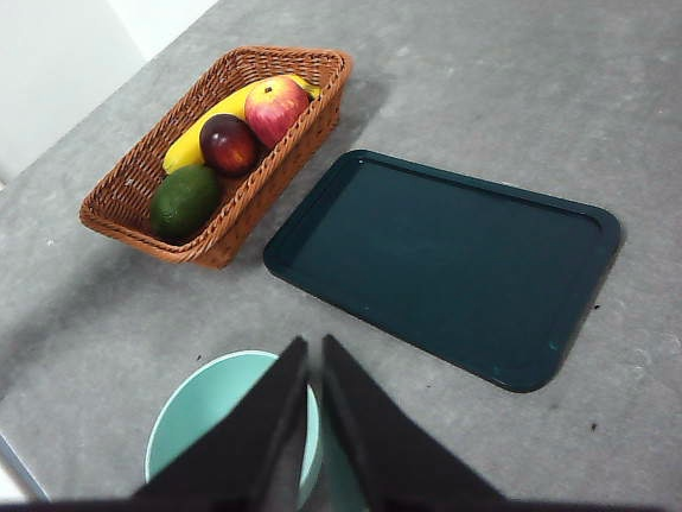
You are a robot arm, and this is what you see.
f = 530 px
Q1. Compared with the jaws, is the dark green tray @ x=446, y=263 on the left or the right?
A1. Right.

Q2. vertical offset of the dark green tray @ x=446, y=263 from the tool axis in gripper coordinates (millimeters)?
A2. In the gripper's own frame, the vertical correction needed to align with the dark green tray @ x=446, y=263 is 112 mm down.

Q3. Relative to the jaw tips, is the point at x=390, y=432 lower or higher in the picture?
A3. The point at x=390, y=432 is lower in the picture.

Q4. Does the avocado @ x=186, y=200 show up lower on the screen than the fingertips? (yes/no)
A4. No.

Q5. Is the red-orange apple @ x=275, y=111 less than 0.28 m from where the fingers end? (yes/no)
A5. No.

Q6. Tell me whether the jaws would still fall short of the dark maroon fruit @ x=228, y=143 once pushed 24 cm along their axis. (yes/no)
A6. Yes.

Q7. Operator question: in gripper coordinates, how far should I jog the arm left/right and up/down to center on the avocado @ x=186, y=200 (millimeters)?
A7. The in-plane displacement from the gripper axis to the avocado @ x=186, y=200 amounts to 121 mm to the left and 92 mm down.

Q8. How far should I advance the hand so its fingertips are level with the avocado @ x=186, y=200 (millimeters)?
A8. It's 386 mm.

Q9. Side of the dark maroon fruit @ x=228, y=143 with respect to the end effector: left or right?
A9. For the dark maroon fruit @ x=228, y=143, it's left.

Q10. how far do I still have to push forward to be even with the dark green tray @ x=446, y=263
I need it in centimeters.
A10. I'd say 28.7 cm.

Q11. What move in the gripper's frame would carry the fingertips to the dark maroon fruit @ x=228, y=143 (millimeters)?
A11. Shift 85 mm to the left, 47 mm down and 433 mm forward.

